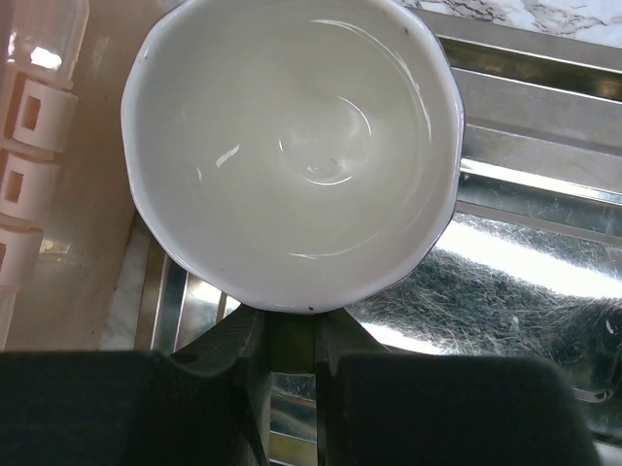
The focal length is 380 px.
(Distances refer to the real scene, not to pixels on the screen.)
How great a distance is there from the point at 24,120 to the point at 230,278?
0.07 m

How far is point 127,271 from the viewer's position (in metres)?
0.22

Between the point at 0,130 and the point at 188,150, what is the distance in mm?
46

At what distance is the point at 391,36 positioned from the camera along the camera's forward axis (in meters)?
0.09

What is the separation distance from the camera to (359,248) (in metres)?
0.10

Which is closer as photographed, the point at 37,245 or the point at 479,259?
the point at 37,245

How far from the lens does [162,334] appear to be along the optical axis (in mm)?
222

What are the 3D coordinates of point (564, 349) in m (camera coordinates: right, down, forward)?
(0.136, 0.061, 0.205)

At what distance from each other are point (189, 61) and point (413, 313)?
166mm

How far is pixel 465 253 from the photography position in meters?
0.20

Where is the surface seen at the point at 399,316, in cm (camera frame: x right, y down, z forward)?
(4.7, 4.4, 21.0)

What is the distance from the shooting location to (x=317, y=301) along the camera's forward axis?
10.0 centimetres

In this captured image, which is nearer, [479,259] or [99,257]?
[99,257]

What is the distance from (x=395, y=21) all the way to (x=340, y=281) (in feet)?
0.20

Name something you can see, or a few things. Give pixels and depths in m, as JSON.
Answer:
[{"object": "mug", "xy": [292, 155], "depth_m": 0.112}]

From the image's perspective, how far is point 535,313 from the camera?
8.03 inches

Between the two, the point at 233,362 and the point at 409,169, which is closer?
the point at 233,362

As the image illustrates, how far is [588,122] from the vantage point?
0.19 metres
